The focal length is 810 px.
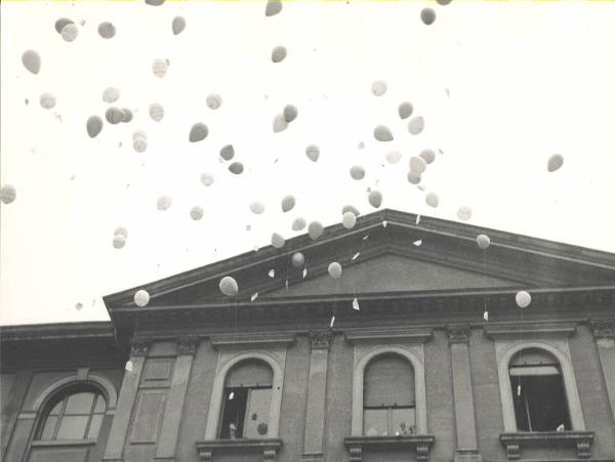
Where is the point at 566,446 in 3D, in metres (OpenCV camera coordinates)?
(4.90, 4.08, 15.37)

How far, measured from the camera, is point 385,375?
1722cm

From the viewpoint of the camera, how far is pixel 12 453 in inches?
702

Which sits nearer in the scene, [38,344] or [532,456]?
[532,456]

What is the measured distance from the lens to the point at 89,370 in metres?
19.1

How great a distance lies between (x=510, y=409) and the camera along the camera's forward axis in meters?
16.1

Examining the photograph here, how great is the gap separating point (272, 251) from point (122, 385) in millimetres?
4581

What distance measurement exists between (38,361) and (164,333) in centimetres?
341

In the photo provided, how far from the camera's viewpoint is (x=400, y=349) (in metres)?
17.4

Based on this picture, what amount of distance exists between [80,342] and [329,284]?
610cm

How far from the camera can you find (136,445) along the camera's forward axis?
54.7 ft

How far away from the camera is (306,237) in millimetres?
19281

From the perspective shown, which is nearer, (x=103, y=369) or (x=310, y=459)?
(x=310, y=459)

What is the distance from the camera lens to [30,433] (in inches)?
714

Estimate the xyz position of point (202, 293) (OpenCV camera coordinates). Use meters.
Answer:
(-2.44, 1.45, 18.80)

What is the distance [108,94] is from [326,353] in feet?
24.5

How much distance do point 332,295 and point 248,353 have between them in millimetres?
2269

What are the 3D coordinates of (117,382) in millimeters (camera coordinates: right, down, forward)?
(-4400, 3511, 18766)

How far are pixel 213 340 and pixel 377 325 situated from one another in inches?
145

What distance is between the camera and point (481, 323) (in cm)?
1750
